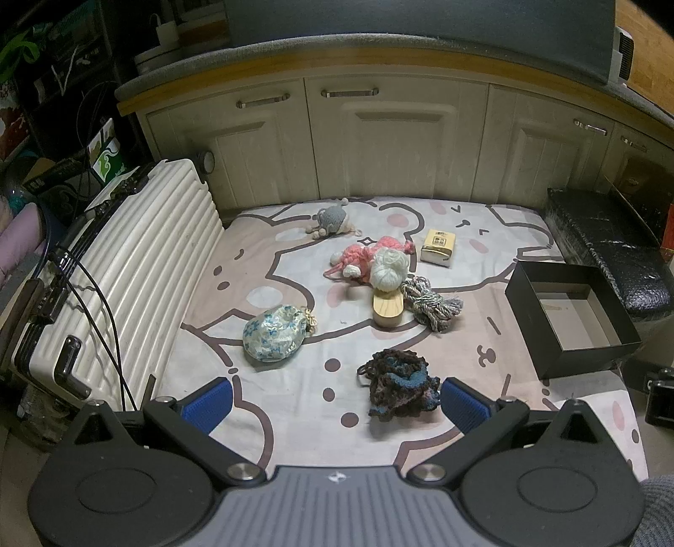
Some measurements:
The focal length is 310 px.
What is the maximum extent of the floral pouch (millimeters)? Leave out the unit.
113
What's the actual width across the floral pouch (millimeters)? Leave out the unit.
77
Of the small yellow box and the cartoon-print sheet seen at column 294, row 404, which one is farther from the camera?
small yellow box
